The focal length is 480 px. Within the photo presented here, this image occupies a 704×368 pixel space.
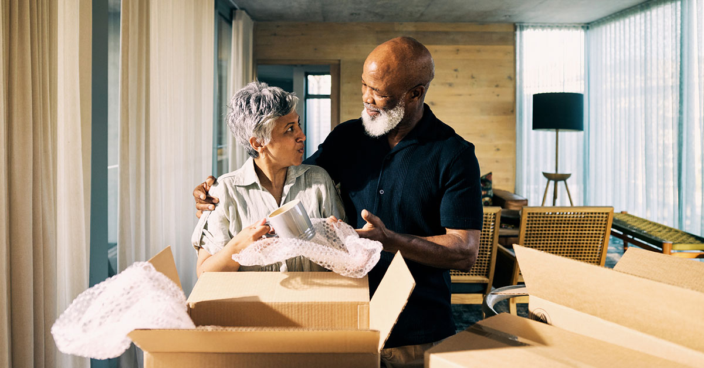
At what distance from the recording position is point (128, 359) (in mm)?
2535

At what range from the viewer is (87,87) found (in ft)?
6.66

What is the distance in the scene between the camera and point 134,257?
263 cm

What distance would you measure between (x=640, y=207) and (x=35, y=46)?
231 inches

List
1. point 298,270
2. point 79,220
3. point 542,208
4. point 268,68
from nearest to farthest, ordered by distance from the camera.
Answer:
point 298,270 < point 79,220 < point 542,208 < point 268,68

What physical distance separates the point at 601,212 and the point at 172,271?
9.19 feet

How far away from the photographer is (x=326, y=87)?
8977mm

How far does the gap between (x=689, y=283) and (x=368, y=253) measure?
1.67 ft

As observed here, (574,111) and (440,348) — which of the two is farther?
(574,111)

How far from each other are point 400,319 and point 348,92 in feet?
17.7

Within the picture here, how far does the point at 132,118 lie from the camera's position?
257cm

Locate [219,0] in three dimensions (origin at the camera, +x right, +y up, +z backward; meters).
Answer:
(-1.35, 1.87, -4.94)

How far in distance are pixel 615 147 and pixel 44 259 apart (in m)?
6.04

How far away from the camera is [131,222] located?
260 centimetres

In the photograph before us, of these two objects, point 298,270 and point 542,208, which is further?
point 542,208

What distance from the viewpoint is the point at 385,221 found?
52.9 inches

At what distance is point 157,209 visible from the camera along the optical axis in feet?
9.75

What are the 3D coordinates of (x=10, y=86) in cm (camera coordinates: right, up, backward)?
(-108, 31, -153)

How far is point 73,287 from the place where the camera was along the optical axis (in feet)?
6.39

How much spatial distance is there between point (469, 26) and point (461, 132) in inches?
54.7

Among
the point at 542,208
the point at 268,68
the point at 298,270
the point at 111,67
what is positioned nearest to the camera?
the point at 298,270

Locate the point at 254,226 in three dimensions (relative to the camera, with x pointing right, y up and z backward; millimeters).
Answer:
(-207, -90, -1025)

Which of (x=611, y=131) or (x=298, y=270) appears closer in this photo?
(x=298, y=270)
